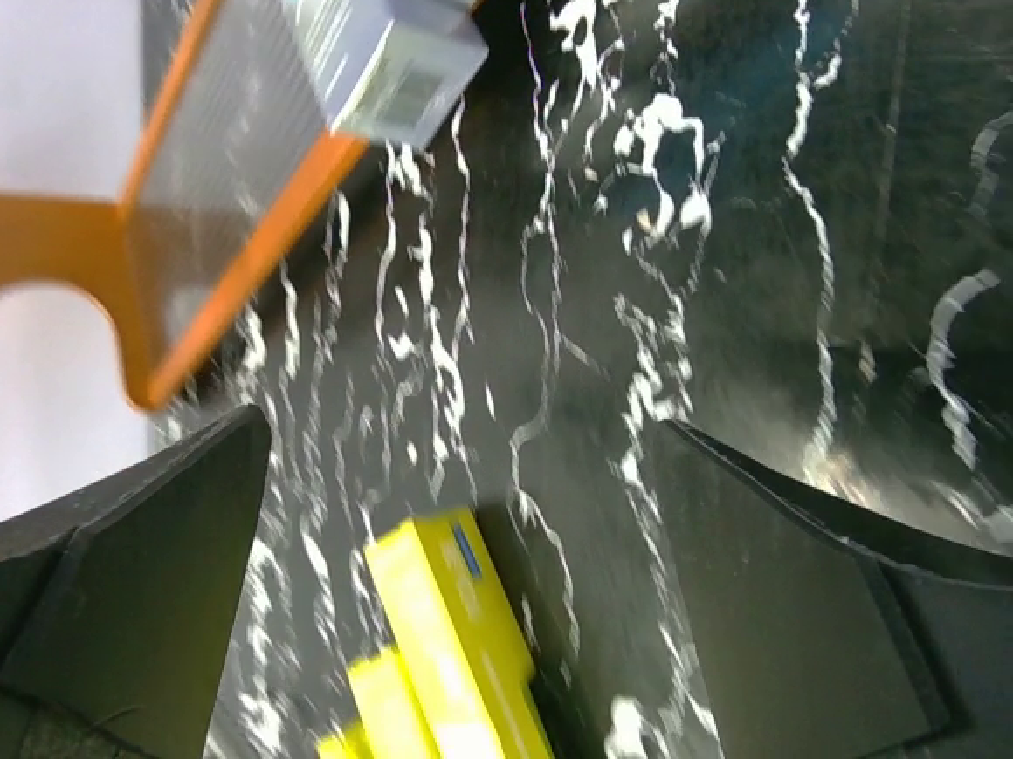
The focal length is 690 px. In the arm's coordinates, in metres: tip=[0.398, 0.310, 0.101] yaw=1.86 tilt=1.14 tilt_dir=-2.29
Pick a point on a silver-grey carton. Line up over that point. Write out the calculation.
Silver-grey carton: at (376, 9)
Where the gripper would land: (671, 411)
Offset right in the picture ≈ -0.053 m
Offset up in the picture ≈ 0.119 m
Picture right, in the arm's axes = (cos(yaw), sin(yaw)) = (cos(1.86), sin(1.86)) = (-0.285, 0.958)
Picture up, in the arm's axes = (-sin(yaw), cos(yaw)) = (-0.958, -0.285)
Move = offset right * picture right + offset up * picture up = -0.053 * (-0.285, 0.958) + 0.119 * (-0.958, -0.285) = (-0.099, -0.085) m
Target = tip + move = (0.398, 0.310) + (-0.099, -0.085) = (0.299, 0.225) m
Length of the move = sqrt((-0.099)^2 + (-0.085)^2) = 0.130 m
Already lined up (within 0.02 m)? 0.130 >= 0.02, so no
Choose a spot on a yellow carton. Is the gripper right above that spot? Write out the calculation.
Yellow carton: at (454, 637)
Where the gripper would land: (671, 411)
Offset right in the picture ≈ -0.071 m
Offset up in the picture ≈ -0.083 m
Picture right, in the arm's axes = (cos(yaw), sin(yaw)) = (cos(1.86), sin(1.86)) = (-0.285, 0.958)
Picture up, in the arm's axes = (-sin(yaw), cos(yaw)) = (-0.958, -0.285)
Move = offset right * picture right + offset up * picture up = -0.071 * (-0.285, 0.958) + (-0.083) * (-0.958, -0.285) = (0.100, -0.044) m
Target = tip + move = (0.398, 0.310) + (0.100, -0.044) = (0.498, 0.266) m
Length of the move = sqrt(0.100^2 + (-0.044)^2) = 0.109 m
Lined up (within 0.02 m)? 0.109 >= 0.02, so no
